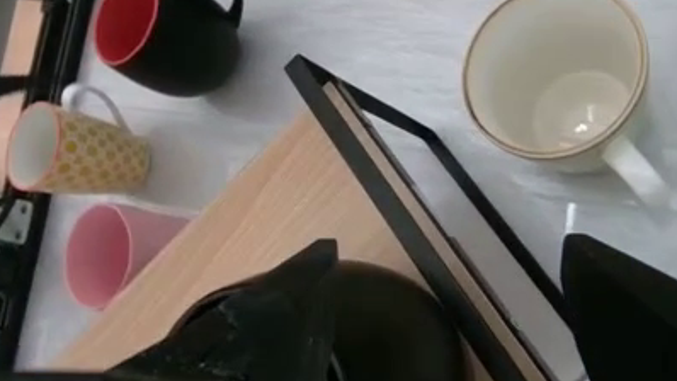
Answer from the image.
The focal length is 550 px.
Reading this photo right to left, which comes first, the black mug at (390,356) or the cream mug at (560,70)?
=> the cream mug
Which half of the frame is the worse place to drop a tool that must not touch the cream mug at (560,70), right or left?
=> right
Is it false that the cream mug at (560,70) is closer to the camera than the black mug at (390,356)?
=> yes
